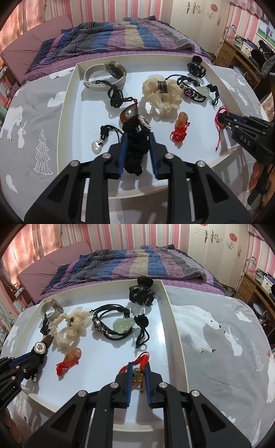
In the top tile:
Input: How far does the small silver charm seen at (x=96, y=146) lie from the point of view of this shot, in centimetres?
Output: around 13.3 centimetres
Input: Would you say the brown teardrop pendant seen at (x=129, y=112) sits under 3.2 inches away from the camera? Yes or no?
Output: no
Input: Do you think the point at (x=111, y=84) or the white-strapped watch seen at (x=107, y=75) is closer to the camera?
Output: the point at (x=111, y=84)
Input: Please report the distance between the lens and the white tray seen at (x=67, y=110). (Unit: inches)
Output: around 5.5 inches
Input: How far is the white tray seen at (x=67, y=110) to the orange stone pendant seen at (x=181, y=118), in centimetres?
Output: around 18.0 centimetres
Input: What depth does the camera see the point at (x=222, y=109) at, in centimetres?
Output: around 17.4 centimetres
